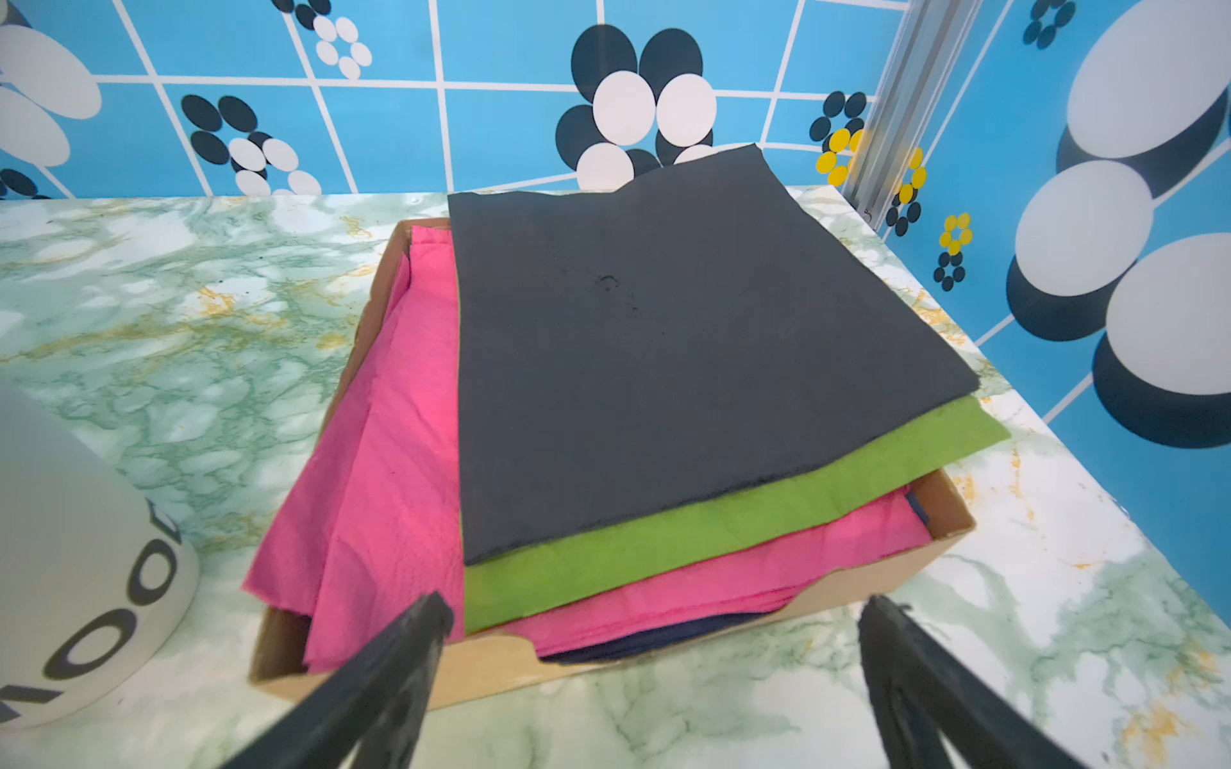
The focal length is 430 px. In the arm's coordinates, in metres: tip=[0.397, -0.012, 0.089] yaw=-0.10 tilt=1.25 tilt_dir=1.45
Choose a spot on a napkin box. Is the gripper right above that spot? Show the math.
Napkin box: at (949, 526)
Spot straight below the gripper: (631, 695)
Error right in the picture ≈ 0.106 m
Error up in the picture ≈ 0.038 m
Picture right, in the arm's axes = (cos(yaw), sin(yaw)) = (cos(-0.10), sin(-0.10)) = (0.995, -0.100)
Picture up, in the arm's axes = (-sin(yaw), cos(yaw)) = (0.100, 0.995)
Move = error right · picture right + error up · picture up = 0.106 · (0.995, -0.100) + 0.038 · (0.100, 0.995) = (0.109, 0.027) m
Target = tip + move = (0.397, -0.012) + (0.109, 0.027) = (0.506, 0.015) m
Length of the move = √(0.109² + 0.027²) = 0.112 m
Lined up (within 0.02 m)? 0.112 ≥ 0.02, so no
